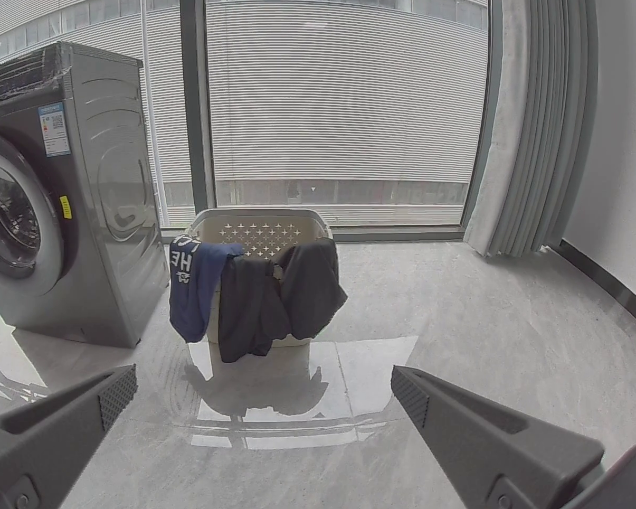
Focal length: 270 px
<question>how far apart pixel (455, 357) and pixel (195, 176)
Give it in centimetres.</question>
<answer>~118.7 cm</answer>
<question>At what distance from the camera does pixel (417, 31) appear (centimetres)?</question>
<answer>~106.9 cm</answer>
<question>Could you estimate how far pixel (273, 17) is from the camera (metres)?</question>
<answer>~0.937 m</answer>
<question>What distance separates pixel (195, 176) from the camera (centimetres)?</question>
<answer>~106.9 cm</answer>
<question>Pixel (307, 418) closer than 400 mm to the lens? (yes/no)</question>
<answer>no</answer>
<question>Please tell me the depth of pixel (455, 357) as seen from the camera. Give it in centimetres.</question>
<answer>~84.0 cm</answer>
